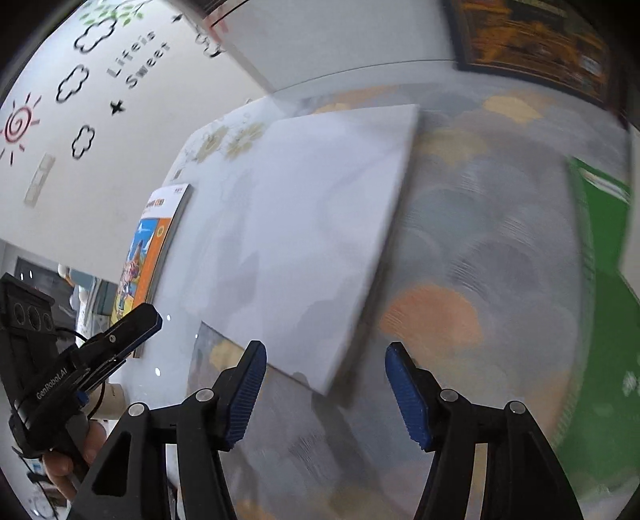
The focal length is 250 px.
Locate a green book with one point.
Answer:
[600, 280]

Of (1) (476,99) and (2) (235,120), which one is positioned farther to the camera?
(2) (235,120)

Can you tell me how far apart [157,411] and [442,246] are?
158 mm

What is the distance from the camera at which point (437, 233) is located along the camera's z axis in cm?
13.2

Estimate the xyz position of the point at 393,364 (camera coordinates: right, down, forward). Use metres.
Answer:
(0.032, 0.037, 0.103)

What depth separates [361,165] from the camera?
0.172m

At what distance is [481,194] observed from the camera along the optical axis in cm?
12.4

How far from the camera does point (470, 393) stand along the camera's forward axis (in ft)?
0.329

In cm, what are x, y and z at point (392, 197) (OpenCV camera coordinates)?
(4.6, -5.6, 15.2)

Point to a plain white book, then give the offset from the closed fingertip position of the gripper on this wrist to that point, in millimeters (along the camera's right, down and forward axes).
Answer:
[312, 224], offset (-8, -78, 46)

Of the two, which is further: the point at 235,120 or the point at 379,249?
the point at 235,120

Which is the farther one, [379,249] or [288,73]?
[288,73]

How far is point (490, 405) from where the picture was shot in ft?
0.304

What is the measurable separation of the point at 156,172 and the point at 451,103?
139.9 cm

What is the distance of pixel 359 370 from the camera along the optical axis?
0.432 feet

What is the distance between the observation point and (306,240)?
0.571 ft

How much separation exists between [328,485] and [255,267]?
16.9cm

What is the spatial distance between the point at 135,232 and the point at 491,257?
0.517 m

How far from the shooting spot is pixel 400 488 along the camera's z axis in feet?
0.324
